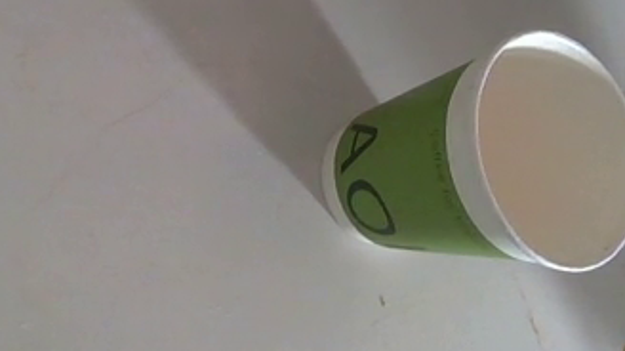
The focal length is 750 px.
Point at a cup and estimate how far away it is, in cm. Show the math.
Location: (511, 155)
Edge pixels: (472, 254), (501, 45)
Span in the image = √((501 - 472)² + (254 - 45)²) = 211 px
Real span ≈ 7.8 cm
Depth = focal length · real span / span in the image = 750 · 7.8 / 211 = 27.7 cm
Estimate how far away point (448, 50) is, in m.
0.40
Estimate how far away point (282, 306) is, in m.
0.33
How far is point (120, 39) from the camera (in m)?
0.32
